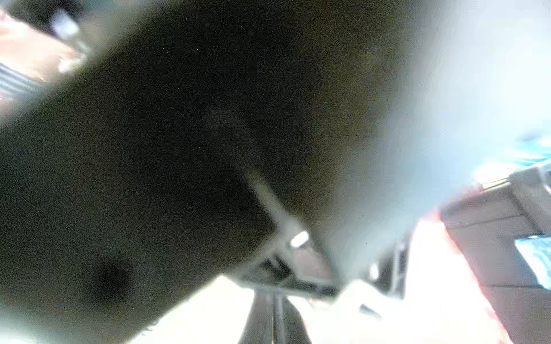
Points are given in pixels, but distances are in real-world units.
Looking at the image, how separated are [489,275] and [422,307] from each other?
0.356ft

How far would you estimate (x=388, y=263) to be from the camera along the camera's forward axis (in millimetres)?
72

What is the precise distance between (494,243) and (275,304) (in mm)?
316

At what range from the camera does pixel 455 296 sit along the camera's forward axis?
0.239 metres

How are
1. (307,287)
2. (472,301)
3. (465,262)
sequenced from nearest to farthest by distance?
(307,287)
(472,301)
(465,262)

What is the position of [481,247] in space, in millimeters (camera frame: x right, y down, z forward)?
(269, 93, 245)

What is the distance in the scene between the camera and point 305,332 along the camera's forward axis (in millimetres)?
61

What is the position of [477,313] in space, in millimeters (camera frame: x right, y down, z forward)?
(256, 166, 238)

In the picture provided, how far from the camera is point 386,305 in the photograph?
0.077 metres

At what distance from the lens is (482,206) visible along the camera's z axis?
0.785 ft

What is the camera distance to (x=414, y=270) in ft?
0.777

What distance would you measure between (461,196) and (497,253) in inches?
2.89

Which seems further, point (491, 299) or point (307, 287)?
point (491, 299)

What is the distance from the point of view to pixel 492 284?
24.3 centimetres

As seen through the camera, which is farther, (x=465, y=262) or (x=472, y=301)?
(x=465, y=262)

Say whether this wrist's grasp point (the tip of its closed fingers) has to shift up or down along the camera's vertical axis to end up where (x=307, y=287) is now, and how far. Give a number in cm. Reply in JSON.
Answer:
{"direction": "up", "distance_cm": 1.9}

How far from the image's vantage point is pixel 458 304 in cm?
23.5

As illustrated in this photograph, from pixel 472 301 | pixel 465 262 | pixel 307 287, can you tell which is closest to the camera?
pixel 307 287

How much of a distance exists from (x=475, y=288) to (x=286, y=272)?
0.356 meters

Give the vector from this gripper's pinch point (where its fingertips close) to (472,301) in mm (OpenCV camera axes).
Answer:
(254, 105, 148)

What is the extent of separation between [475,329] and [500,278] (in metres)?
0.065

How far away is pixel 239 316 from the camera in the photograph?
161mm

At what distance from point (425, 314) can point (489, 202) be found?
148 millimetres

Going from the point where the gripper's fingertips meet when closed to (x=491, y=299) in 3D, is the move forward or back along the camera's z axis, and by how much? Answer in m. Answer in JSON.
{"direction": "forward", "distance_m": 0.151}

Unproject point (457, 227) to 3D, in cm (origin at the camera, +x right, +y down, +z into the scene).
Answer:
(25.8, 7.5, 26.6)

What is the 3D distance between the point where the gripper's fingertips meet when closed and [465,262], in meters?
0.326

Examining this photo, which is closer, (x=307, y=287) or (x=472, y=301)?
(x=307, y=287)
